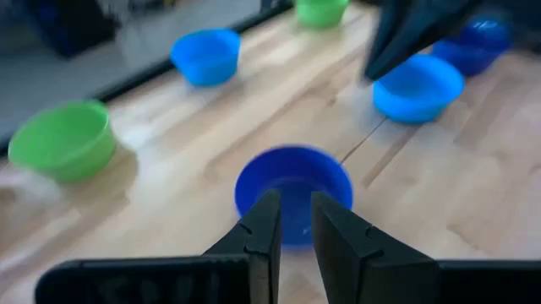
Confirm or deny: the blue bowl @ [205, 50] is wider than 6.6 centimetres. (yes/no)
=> yes
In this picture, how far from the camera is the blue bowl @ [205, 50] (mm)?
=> Looks like 522 millimetres.
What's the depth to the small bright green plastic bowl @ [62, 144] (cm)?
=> I'd estimate 39.0 centimetres.
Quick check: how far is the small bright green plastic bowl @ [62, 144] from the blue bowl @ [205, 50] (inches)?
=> ~11.3 inches
